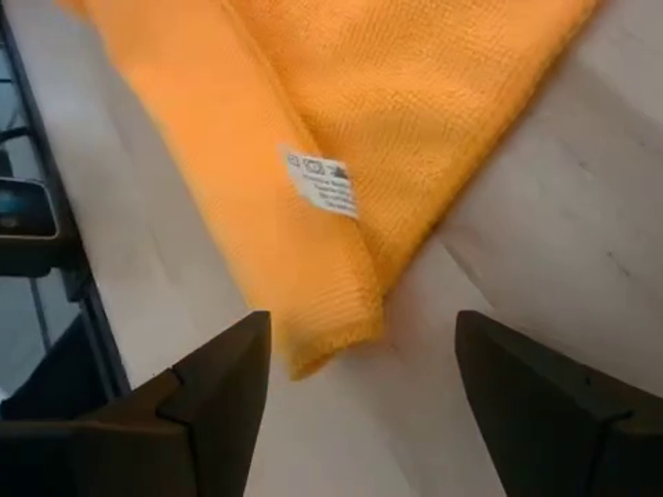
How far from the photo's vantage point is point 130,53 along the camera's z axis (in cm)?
18.4

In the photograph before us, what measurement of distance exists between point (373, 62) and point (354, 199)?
3.9 centimetres

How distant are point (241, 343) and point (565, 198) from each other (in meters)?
0.075

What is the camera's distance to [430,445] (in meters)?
0.110

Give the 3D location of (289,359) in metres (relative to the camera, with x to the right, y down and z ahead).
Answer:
(-0.012, 0.032, 0.127)

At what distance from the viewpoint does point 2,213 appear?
0.694 ft

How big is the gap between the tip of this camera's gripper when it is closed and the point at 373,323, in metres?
0.006

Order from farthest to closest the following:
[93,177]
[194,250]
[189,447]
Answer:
[93,177] → [194,250] → [189,447]

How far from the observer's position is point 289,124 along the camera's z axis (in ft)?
0.445

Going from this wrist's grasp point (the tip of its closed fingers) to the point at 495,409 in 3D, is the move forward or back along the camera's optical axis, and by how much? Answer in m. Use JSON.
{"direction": "back", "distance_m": 0.022}

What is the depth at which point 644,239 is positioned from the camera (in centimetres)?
8.8

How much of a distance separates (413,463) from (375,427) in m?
0.013

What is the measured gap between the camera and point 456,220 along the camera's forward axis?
0.366ft

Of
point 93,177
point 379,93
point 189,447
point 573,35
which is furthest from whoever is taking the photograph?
point 93,177

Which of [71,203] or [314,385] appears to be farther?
[71,203]

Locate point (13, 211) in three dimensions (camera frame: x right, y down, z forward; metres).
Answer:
(-0.154, -0.018, 0.215)

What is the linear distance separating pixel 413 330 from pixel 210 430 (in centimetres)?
6.4

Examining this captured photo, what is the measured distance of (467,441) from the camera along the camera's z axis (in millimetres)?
105

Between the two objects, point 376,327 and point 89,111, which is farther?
point 89,111

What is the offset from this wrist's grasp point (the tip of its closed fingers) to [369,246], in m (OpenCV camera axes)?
(0.000, -0.020, 0.014)

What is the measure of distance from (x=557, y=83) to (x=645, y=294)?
49 mm

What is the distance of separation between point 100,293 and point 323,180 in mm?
146

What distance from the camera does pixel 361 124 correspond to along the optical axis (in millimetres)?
125

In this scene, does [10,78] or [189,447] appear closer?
[189,447]

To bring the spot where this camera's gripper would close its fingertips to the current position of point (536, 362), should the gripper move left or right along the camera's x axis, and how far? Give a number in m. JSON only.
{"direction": "right", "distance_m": 0.025}

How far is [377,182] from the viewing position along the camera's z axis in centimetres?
12.3

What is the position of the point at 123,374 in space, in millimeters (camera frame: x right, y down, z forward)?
(-92, 56, 197)
